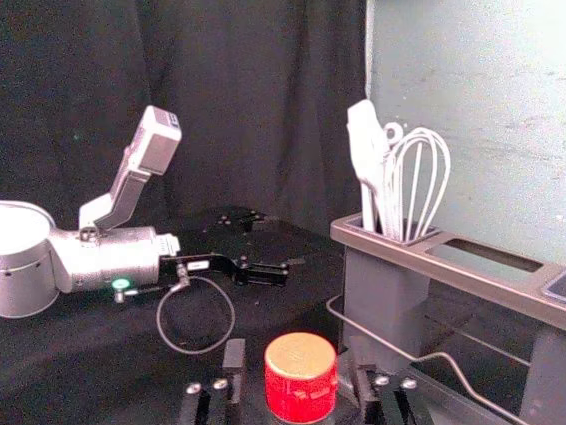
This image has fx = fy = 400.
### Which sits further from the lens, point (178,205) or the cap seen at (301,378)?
Point (178,205).

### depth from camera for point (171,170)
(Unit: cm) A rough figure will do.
~82 cm.

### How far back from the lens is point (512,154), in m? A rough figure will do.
~0.74 m.

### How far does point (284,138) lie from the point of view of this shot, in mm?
~914 mm.

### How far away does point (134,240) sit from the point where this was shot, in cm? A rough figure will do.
~37 cm.

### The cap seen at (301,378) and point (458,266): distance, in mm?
~166 mm.

